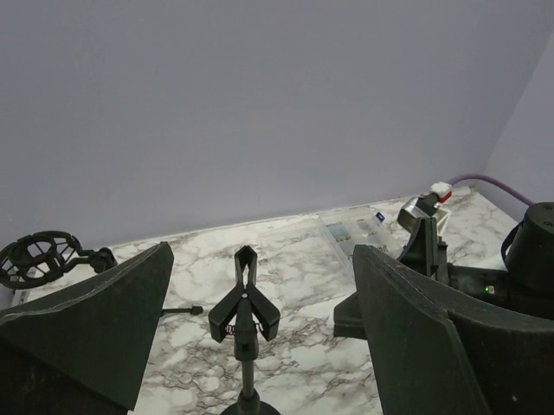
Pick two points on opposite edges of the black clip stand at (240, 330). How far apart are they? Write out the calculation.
Real size ≈ 4.8 cm
Edge pixels: (210, 330), (277, 330)
Size in pixels = 277 - 210 = 67 px
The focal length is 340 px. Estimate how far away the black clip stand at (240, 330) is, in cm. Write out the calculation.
Distance = focal length · real size / size in pixels = 340 · 4.8 / 67 = 24.4 cm
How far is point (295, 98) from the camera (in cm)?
65.4
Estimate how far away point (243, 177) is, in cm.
73.0
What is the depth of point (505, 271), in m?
0.321
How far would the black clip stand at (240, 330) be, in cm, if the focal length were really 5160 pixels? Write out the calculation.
Distance = focal length · real size / size in pixels = 5160 · 4.8 / 67 = 369.7 cm
